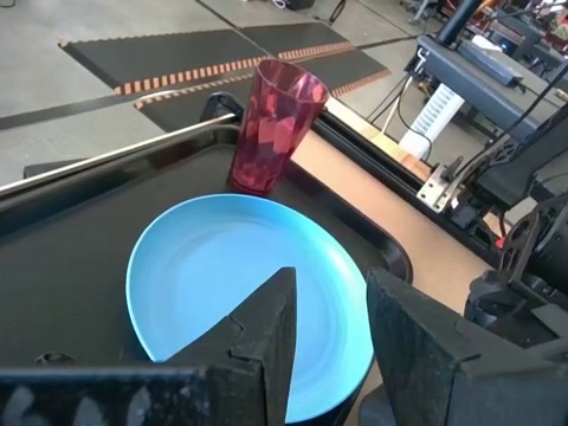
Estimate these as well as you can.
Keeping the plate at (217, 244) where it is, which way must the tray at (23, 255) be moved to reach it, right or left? right
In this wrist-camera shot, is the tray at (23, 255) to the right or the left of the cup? left
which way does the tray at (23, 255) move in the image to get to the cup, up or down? up
